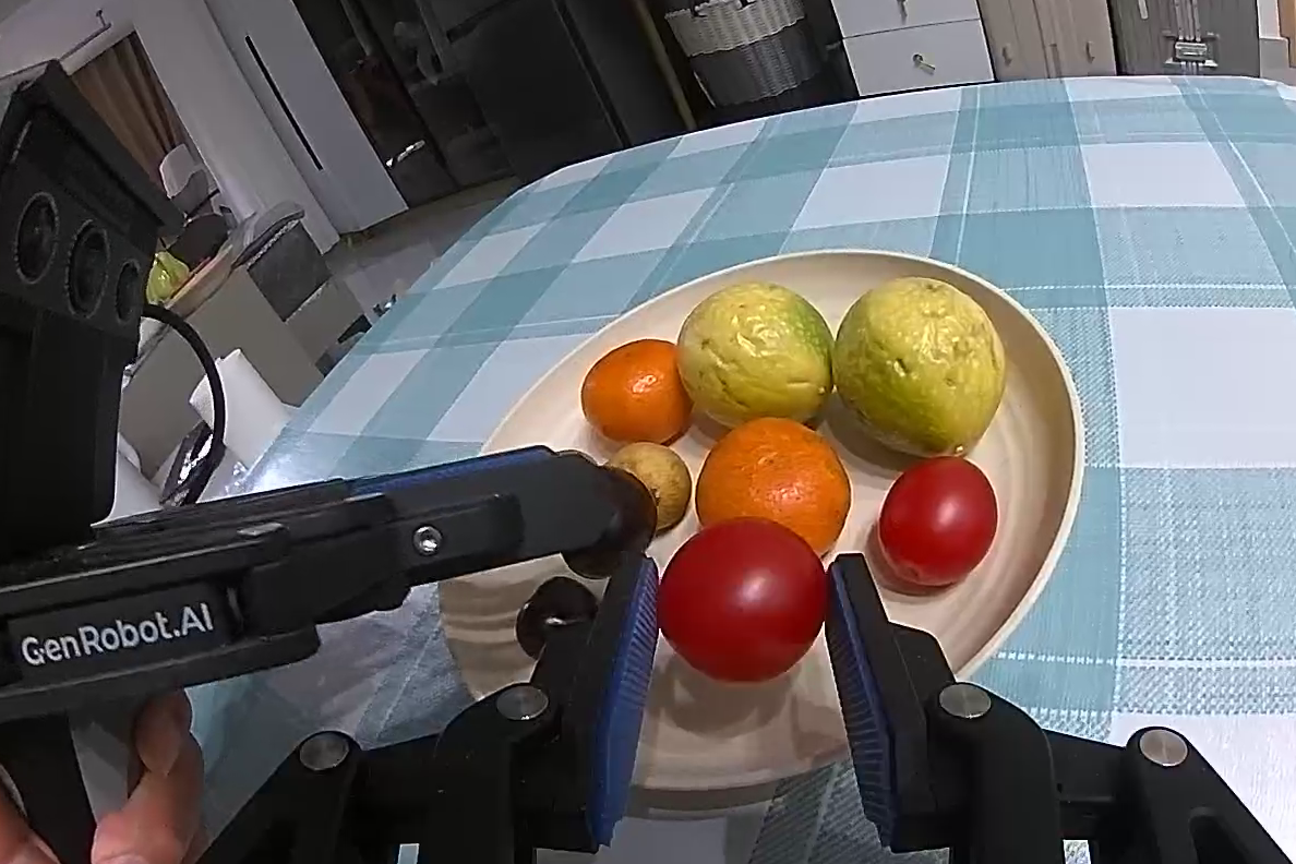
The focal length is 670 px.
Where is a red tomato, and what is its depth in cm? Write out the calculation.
Pixel: (741, 592)
Edge pixels: (687, 661), (799, 537)
Apparent size = √((799 - 687)² + (661 - 537)²) = 167 px
Real size ≈ 3.1 cm
Distance = focal length · real size / apparent size = 670 · 3.1 / 167 = 12.4 cm
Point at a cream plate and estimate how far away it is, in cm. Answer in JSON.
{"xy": [722, 740], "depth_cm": 14.9}
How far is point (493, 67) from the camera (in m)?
1.849
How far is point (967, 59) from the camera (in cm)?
136.2
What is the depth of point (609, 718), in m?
0.078
